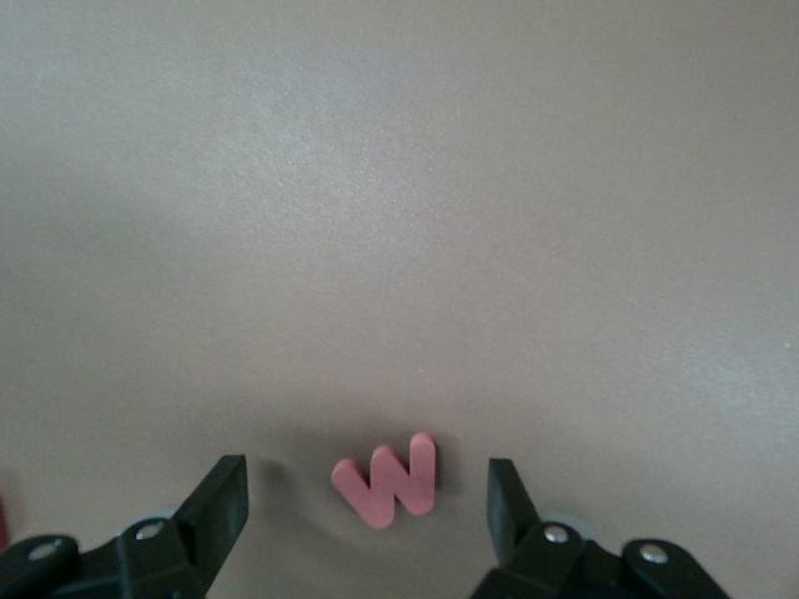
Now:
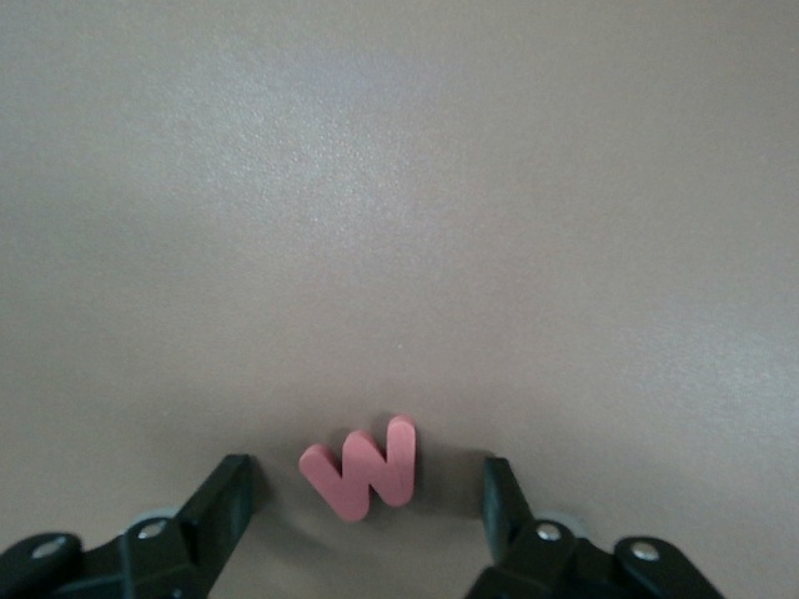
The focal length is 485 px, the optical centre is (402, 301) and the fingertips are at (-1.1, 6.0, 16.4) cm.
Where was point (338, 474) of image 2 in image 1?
[367, 487]
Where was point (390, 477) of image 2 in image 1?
[413, 488]
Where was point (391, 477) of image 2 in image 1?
[414, 488]
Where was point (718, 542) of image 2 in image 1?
[712, 546]
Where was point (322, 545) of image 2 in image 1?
[352, 549]
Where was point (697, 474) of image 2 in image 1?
[691, 485]
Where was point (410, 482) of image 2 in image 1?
[431, 493]
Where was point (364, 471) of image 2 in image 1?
[390, 483]
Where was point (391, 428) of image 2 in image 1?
[413, 444]
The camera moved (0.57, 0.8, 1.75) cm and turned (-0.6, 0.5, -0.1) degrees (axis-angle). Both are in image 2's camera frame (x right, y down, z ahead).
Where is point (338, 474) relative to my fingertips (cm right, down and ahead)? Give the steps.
Match in image 1: (367, 487)
Lens distortion: small
With the camera's turn undone = (367, 487) rotated by (0.6, -0.5, 0.1) degrees = (363, 481)
Shift in x = 363 - 338 = 25 px
Pixels from centre = 363 - 402 = -39 px
Depth = (focal length * move right - pixels from centre * move ahead) / shift = (485 * 0.57 - (-39) * 1.75) / 25 = (276.45 - (-68.25)) / 25 = 344.7 / 25 = 13.8 cm
Right of the camera = (x - centre x) * depth / focal length = (338 - 402) * 13.8 / 485 = -1.8 cm
Down from the camera = (y - centre y) * depth / focal length = (474 - 301) * 13.8 / 485 = 4.9 cm
From the fingertips = (right, down, depth) - fingertips = (-1.8, 4.9, 13.8) - (-1.1, 6.0, 16.4) = (-0.7, -1.1, -2.6) cm
Would the fingertips close on that exact spot? maybe
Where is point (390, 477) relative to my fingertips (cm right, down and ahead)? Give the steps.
Match in image 1: (413, 488)
Lens distortion: small
With the camera's turn undone = (413, 488) rotated by (0.6, -0.5, 0.1) degrees = (408, 482)
Shift in x = 408 - 390 = 18 px
Pixels from centre = 408 - 402 = 6 px
Depth = (focal length * move right - pixels from centre * move ahead) / shift = (485 * 0.57 - 6 * 1.75) / 18 = (276.45 - 10.5) / 18 = 265.95 / 18 = 14.8 cm
Right of the camera = (x - centre x) * depth / focal length = (390 - 402) * 14.8 / 485 = -0.4 cm
Down from the camera = (y - centre y) * depth / focal length = (477 - 301) * 14.8 / 485 = 5.4 cm
From the fingertips = (right, down, depth) - fingertips = (-0.4, 5.4, 14.8) - (-1.1, 6.0, 16.4) = (0.7, -0.6, -1.6) cm
Would the fingertips close on that exact spot? yes
